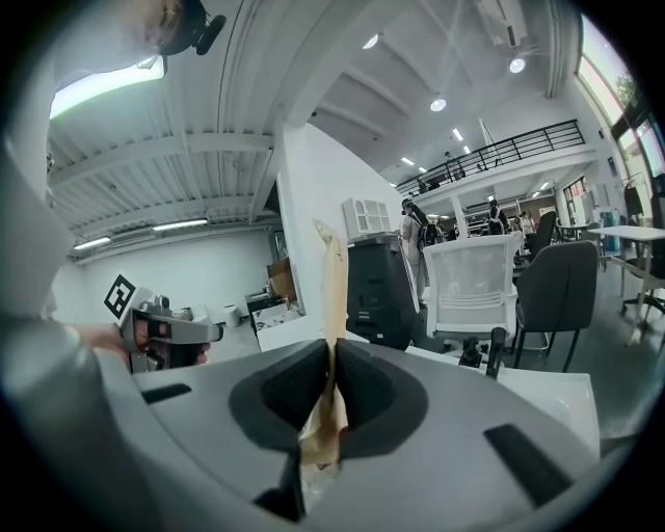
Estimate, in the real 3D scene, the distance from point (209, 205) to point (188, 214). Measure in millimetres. 827 mm
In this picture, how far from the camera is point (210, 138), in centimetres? 119.8 cm
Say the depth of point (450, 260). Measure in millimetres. 656 mm
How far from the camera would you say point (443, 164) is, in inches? 168.4 in
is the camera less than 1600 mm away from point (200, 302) Nope
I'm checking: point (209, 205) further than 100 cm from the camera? Yep
